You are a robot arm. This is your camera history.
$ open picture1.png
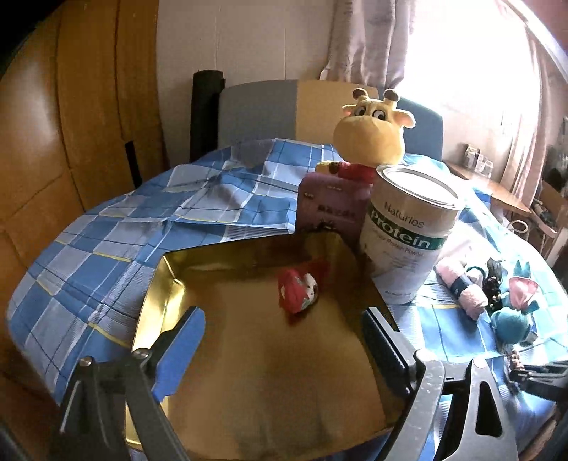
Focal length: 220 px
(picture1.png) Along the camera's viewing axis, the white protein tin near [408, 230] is 21.3cm out.
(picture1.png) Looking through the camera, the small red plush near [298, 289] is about 25.7cm away.
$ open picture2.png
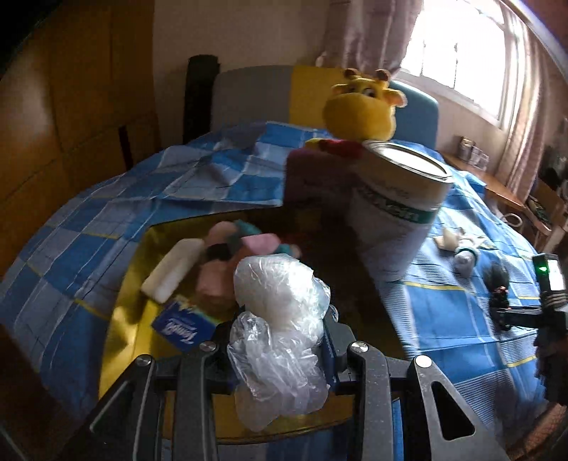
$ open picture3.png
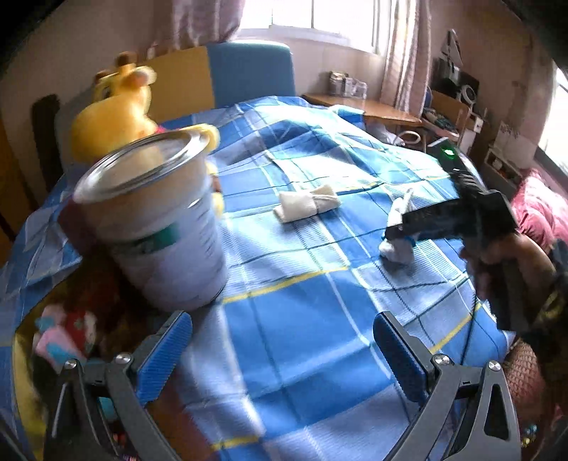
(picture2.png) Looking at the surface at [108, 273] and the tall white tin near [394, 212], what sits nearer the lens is the tall white tin near [394, 212].
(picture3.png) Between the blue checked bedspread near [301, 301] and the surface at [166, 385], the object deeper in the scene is the blue checked bedspread near [301, 301].
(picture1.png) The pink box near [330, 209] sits 30.8cm from the camera.
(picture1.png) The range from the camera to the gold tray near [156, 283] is 26.6cm.
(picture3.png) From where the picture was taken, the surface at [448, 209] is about 15.5cm away.
